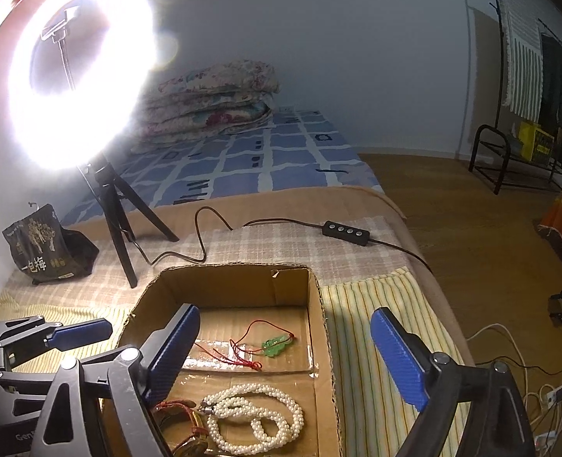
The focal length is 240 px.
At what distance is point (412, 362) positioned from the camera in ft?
0.230

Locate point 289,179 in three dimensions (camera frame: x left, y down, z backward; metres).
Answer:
(-0.019, -0.113, -0.546)

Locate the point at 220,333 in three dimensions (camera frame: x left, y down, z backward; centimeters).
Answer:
(6.4, 11.0, -22.9)

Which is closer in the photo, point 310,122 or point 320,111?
point 310,122

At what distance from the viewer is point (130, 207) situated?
0.522 metres

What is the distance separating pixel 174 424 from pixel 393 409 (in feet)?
0.652

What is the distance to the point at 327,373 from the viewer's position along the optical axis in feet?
0.469

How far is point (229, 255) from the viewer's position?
0.338 metres

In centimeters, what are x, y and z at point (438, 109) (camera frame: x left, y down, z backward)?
(-112.5, -87.0, -128.8)

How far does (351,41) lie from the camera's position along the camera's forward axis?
1073mm

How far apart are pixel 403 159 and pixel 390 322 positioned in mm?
1640

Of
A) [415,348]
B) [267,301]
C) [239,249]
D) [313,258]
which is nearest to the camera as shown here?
[415,348]

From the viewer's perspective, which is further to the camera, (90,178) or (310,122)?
(310,122)

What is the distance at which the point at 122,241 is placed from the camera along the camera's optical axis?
30.0 centimetres

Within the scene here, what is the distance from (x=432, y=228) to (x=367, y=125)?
2.908 ft

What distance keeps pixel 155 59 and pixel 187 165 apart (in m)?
1.035

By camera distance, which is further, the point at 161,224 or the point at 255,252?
the point at 161,224

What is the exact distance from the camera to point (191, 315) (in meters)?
0.103

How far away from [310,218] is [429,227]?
0.748m

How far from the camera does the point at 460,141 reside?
4.603 feet

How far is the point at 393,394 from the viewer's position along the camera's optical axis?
6.21 inches

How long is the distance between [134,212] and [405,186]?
121.9 cm

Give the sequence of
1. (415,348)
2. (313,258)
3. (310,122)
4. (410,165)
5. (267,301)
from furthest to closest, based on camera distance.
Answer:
1. (410,165)
2. (310,122)
3. (313,258)
4. (267,301)
5. (415,348)
